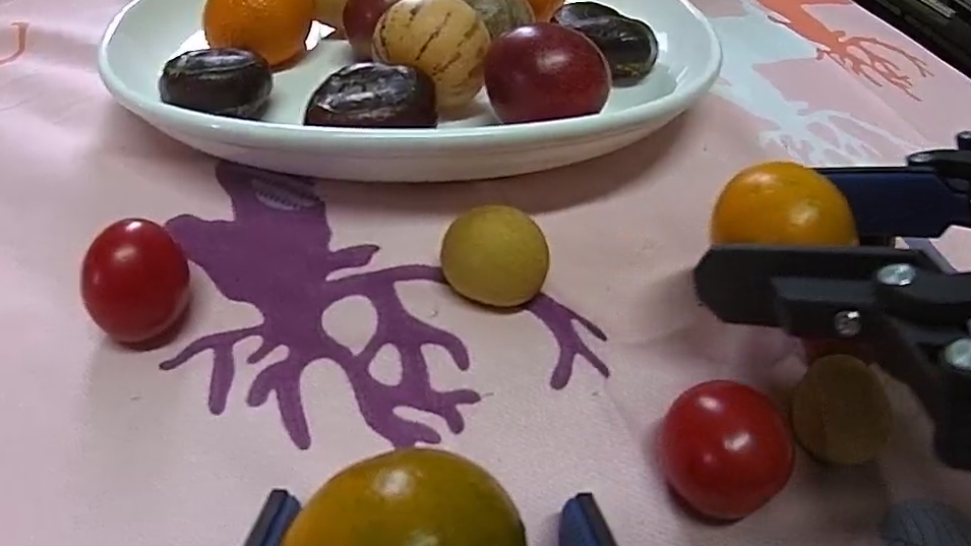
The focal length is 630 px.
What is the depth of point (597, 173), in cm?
19.9
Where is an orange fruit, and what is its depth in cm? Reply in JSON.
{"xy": [783, 207], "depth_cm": 11.7}
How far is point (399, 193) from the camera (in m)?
0.18
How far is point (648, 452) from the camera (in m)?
0.14
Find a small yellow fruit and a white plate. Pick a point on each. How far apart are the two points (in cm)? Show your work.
Small yellow fruit: pixel (493, 256), depth ≈ 14.8 cm
White plate: pixel (410, 155), depth ≈ 15.5 cm
Offset in the image plane ≈ 3.4 cm
Depth offset = 15.5 - 14.8 = 0.7 cm
Straight-line distance = √(offset in the image plane² + depth offset²) = √(3.4² + 0.7²) = 3.5 cm
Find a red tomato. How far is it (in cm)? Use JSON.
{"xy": [727, 449], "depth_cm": 11.3}
